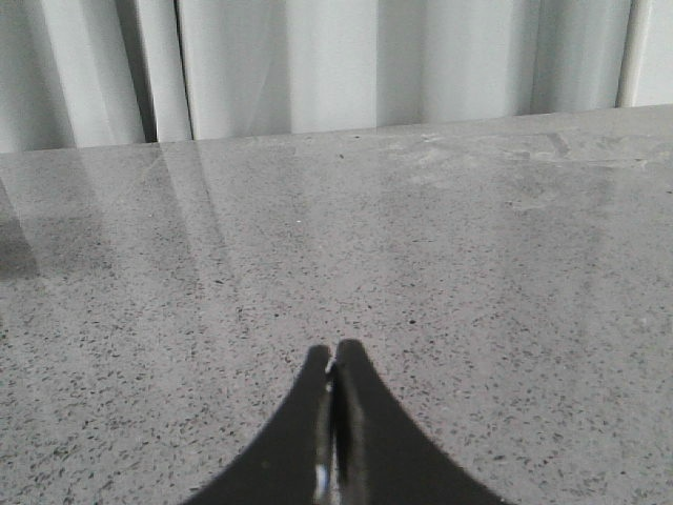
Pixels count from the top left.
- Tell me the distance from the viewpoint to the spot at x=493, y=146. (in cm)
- 54.1 centimeters.
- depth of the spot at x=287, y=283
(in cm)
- 31.7 centimeters.
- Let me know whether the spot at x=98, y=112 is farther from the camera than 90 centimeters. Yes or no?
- No.
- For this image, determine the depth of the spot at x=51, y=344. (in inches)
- 10.9 inches.
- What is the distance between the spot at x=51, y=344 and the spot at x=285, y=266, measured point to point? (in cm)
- 13.9 centimeters.
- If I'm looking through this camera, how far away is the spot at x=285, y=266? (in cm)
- 33.8 centimeters.
